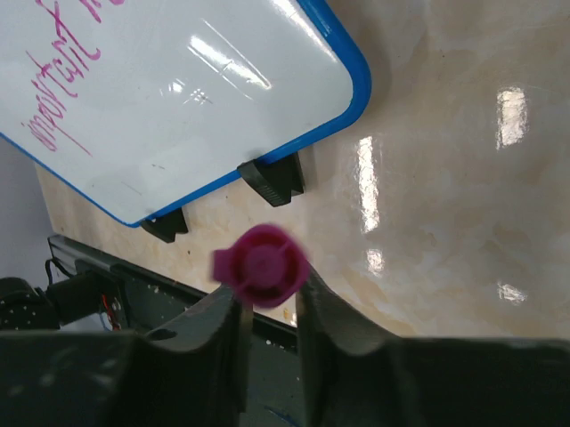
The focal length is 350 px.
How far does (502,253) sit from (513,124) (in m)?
0.05

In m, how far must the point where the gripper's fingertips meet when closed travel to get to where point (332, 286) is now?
0.07

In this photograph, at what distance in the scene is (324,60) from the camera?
12.1cm

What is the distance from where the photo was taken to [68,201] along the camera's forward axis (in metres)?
0.56

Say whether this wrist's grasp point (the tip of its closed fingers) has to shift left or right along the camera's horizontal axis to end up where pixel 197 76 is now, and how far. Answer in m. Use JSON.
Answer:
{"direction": "left", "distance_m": 0.034}

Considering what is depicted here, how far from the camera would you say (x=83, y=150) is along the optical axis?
0.829 feet

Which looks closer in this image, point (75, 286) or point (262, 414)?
point (262, 414)

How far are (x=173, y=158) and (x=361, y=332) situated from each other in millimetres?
166

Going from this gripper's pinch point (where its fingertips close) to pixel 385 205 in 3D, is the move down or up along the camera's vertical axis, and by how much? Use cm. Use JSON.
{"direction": "up", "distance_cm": 2.6}

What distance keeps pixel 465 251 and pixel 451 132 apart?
5.0 cm

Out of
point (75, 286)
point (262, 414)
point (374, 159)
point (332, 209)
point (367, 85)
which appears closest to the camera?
point (367, 85)

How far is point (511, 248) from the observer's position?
0.439ft

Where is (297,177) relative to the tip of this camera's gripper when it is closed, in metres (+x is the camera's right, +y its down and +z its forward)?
(0.011, -0.041, 0.042)

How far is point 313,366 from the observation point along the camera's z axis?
0.302ft

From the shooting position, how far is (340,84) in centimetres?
12.6

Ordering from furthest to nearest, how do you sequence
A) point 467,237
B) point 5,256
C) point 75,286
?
point 5,256
point 75,286
point 467,237

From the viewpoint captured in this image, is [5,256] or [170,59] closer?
[170,59]

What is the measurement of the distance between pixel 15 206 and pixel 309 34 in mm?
800

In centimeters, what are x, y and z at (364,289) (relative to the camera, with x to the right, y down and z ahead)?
(4.3, 4.0, 18.9)

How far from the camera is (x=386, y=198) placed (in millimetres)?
166

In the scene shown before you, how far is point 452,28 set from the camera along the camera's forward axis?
128mm

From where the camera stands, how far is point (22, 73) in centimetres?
20.6

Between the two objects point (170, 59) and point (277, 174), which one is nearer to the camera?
point (170, 59)

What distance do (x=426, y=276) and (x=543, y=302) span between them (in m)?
0.04

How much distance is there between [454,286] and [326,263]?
0.235 feet

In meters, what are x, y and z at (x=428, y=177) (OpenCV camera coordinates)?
(0.062, -0.017, 0.149)

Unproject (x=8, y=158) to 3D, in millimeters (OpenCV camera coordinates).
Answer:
(-545, -114, 680)
